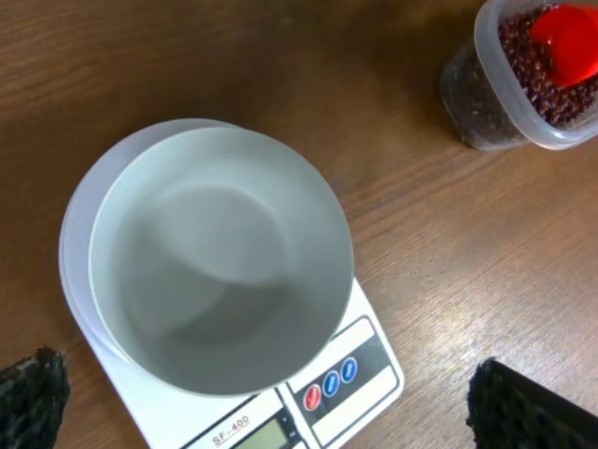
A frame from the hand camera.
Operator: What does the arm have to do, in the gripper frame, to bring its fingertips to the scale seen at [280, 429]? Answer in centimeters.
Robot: Measured from the fingertips in gripper coordinates, the scale seen at [280, 429] lies 0.3 cm right, 14.7 cm down and 10.7 cm forward.
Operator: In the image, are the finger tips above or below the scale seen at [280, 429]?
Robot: The finger tips appear above the scale seen at [280, 429] in the image.
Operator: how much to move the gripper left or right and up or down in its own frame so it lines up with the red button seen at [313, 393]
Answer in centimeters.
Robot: The alignment correction needed for the red button seen at [313, 393] in the gripper's own frame is 2.3 cm right and 13.6 cm down.
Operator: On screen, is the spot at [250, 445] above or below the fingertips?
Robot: The spot at [250, 445] appears below the fingertips in the camera image.
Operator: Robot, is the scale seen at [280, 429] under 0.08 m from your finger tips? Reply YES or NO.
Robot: NO
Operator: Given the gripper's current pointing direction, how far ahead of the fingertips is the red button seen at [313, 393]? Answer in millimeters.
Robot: The red button seen at [313, 393] lies ahead of the gripper tips, along the gripper axis, by 123 mm.
